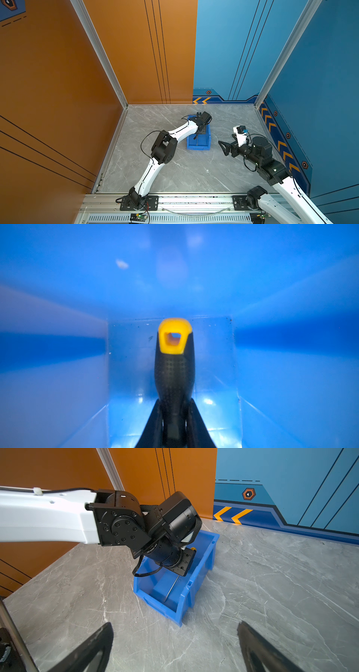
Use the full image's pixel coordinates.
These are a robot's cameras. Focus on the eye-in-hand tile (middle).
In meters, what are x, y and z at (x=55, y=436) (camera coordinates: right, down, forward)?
(-0.066, 0.052, 0.068)

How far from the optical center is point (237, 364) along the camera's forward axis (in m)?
0.124

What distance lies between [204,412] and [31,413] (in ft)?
0.395

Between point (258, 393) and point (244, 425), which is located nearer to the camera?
point (258, 393)

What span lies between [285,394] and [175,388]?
6.3cm

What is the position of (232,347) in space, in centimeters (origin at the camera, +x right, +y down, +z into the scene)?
(5.6, 1.3, 12.6)

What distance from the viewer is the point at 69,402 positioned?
0.078 m

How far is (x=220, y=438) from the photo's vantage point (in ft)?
0.399

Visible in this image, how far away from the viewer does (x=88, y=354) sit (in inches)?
3.80

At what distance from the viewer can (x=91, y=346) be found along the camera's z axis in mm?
99

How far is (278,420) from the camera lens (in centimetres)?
7.8

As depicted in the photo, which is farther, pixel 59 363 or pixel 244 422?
pixel 244 422

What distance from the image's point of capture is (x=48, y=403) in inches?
2.59

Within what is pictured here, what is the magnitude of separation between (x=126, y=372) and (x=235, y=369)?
108 mm

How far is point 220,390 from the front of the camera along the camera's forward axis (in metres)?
0.124

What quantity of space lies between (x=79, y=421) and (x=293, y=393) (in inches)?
5.18

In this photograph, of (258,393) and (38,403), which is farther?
(258,393)
